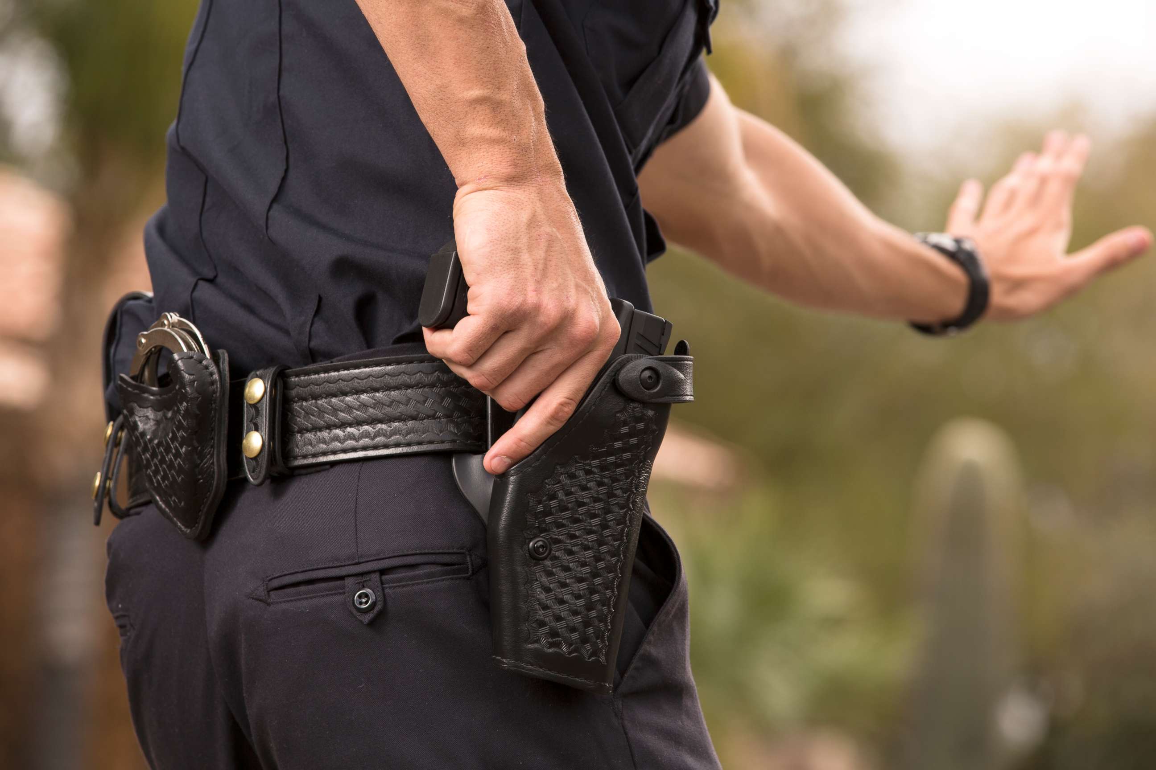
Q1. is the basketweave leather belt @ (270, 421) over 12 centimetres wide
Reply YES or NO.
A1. NO

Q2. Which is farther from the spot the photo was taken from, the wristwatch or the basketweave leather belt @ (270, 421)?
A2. the wristwatch

